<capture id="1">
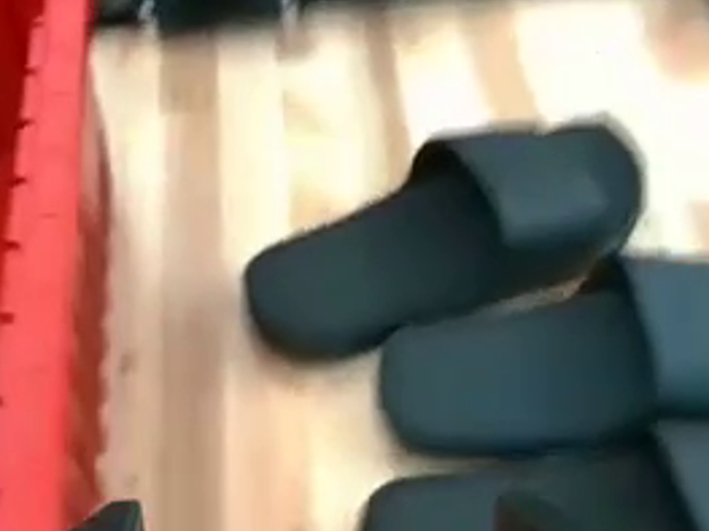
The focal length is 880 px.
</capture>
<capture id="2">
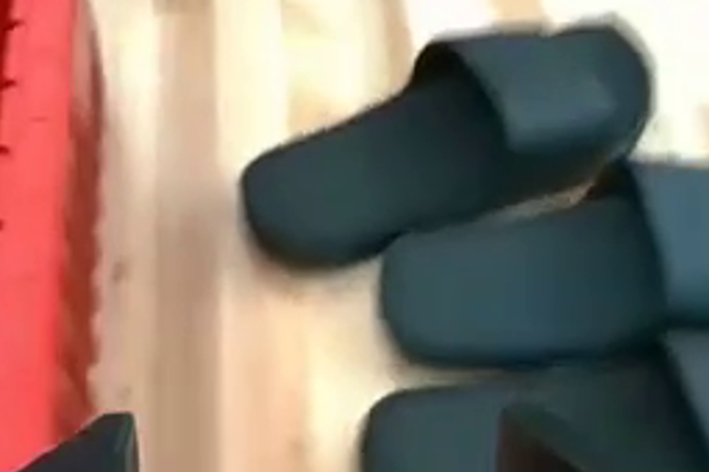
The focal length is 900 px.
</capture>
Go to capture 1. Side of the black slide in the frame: right.
